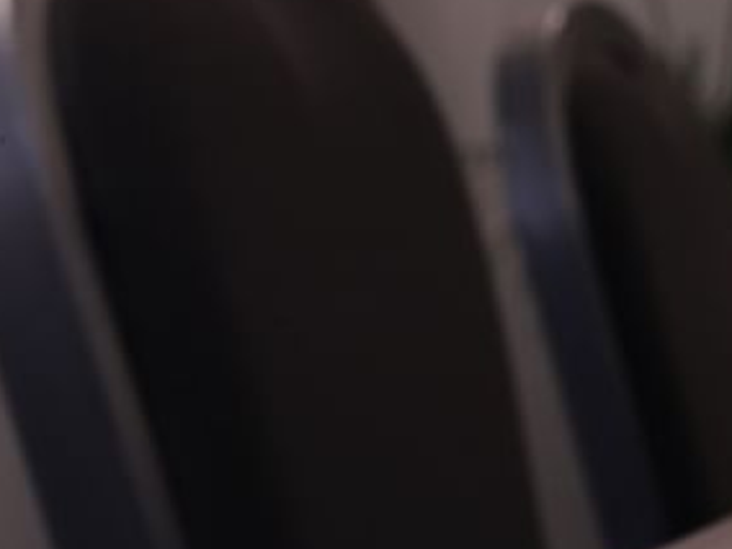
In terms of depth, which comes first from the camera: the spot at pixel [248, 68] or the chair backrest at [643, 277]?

the spot at pixel [248, 68]

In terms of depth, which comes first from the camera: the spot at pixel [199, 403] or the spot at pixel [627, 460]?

the spot at pixel [199, 403]

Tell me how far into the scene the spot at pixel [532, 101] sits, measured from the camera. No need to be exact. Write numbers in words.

one hundred thirty-five centimetres

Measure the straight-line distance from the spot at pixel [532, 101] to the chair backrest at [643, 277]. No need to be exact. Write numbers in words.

eight centimetres

